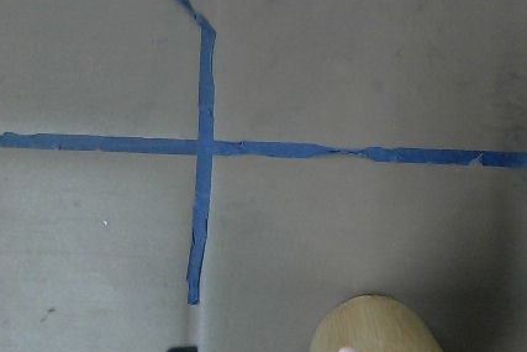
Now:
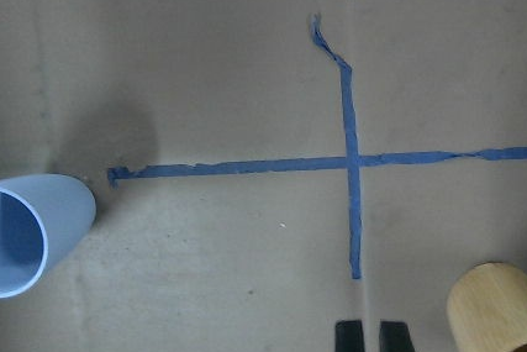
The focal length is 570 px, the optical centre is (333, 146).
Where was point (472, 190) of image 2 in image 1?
[351, 198]
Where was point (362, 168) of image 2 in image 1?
[216, 157]
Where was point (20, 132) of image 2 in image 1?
out of view
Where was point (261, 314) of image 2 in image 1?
[61, 343]
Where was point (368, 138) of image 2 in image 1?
[227, 120]
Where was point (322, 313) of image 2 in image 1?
[142, 347]
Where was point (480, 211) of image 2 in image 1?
[360, 226]
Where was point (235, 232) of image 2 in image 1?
[41, 227]
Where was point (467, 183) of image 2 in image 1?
[346, 188]
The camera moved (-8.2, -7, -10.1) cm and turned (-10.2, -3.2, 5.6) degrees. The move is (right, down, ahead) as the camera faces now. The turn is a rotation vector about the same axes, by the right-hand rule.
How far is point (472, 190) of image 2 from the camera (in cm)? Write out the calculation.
In image 1: (351, 198)
Lens distortion: small
Corrected for the turn = (351, 198) rotated by (10.2, 3.2, -5.6) degrees = (383, 93)
Parallax in y = 93 - 190 = -97 px
Pixels from centre = 93 - 146 = -53 px
Depth = (focal length * move down - pixels from centre * move ahead) / parallax = (570 * (-7) - (-53) * (-10.1)) / (-97) = (-3990 - 535.3) / (-97) = -4525.3 / (-97) = 46.7 cm
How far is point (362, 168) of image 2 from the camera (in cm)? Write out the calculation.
In image 1: (216, 157)
Lens distortion: small
Corrected for the turn = (216, 157) rotated by (10.2, 3.2, -5.6) degrees = (244, 65)
Parallax in x = 244 - 362 = -118 px
Pixels from centre = 244 - 333 = -89 px
Depth = (focal length * move right - pixels from centre * move ahead) / parallax = (570 * (-8.2) - (-89) * (-10.1)) / (-118) = (-4674 - 898.9) / (-118) = -5572.9 / (-118) = 47.2 cm
